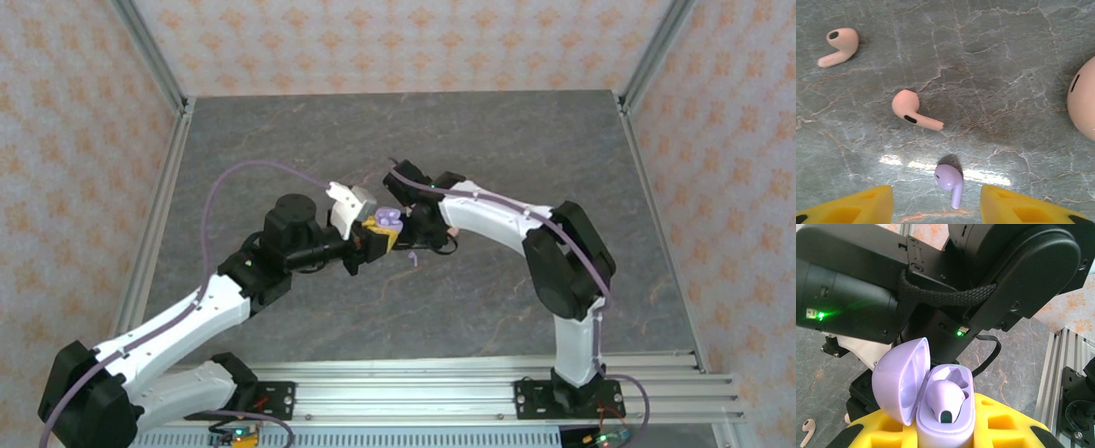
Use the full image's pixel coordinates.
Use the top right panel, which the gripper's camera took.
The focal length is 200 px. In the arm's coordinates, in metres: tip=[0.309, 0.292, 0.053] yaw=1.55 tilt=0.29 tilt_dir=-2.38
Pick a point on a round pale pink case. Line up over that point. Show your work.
Round pale pink case: at (1082, 103)
Where the gripper would land: (946, 163)
Gap right in the image ≈ 0.064 m
Gap up in the image ≈ 0.041 m
Image right, in the arm's axes = (cos(yaw), sin(yaw)) = (cos(1.55), sin(1.55)) = (0.021, 1.000)
Image up, in the arm's axes = (-sin(yaw), cos(yaw)) = (-1.000, 0.021)
Move = gap right × image right + gap up × image up = 0.064 × (0.021, 1.000) + 0.041 × (-1.000, 0.021) = (-0.040, 0.065) m
Goal = tip + move = (0.309, 0.292) + (-0.040, 0.065) = (0.269, 0.357) m
Length of the move = √((-0.040)² + 0.065²) = 0.076 m
Lined up already (within 0.02 m)? 0.076 ≥ 0.02, so no
